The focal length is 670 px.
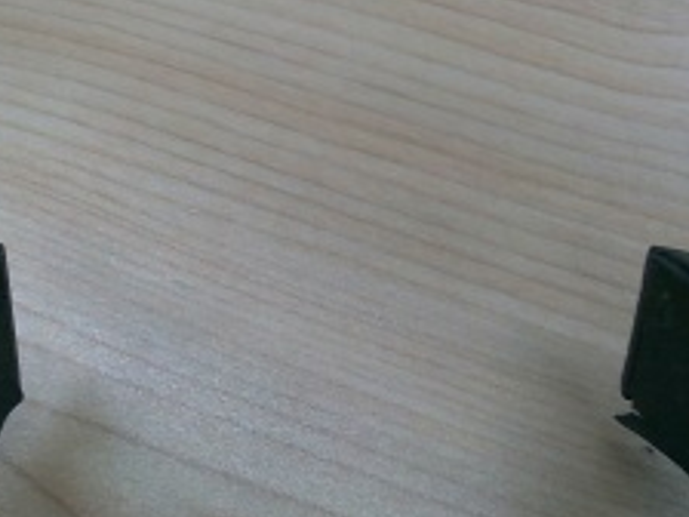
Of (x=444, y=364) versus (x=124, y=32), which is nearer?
(x=444, y=364)

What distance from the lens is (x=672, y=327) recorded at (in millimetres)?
83

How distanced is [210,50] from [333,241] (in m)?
0.054

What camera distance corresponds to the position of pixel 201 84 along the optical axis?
0.446 feet

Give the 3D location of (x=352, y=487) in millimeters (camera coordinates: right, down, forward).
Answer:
(1, 34, 102)

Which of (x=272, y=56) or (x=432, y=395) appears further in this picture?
(x=272, y=56)

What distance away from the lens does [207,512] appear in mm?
98

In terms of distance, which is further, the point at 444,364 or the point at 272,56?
the point at 272,56

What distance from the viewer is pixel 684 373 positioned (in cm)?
8.3

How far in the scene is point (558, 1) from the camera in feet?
0.505

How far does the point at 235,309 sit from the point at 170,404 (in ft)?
0.062

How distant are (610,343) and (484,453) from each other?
0.095ft

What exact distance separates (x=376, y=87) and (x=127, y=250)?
61 millimetres

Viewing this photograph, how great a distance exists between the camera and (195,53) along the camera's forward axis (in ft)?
0.458

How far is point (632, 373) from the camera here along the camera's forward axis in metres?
0.092

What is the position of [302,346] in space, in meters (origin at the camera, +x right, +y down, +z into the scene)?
(-0.007, 0.014, 0.111)

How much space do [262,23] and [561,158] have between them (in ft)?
0.226

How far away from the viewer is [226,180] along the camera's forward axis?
4.92 inches

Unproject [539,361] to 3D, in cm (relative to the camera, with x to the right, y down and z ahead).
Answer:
(3.1, 1.6, 11.3)

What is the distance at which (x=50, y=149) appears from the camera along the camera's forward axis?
4.95 inches

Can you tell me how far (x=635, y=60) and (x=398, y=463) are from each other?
99 millimetres
